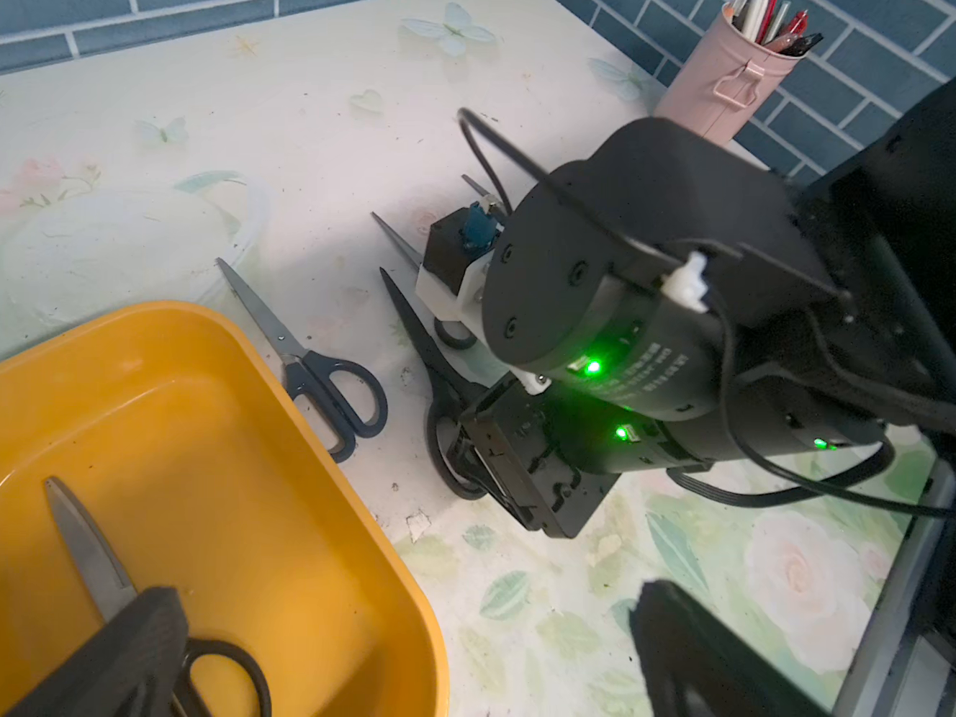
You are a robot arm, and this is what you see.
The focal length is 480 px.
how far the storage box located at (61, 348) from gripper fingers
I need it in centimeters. 22.8
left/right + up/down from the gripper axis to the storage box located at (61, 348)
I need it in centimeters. left 17.2; down 3.5
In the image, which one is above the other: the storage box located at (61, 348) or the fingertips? the storage box located at (61, 348)
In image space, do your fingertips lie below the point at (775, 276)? yes
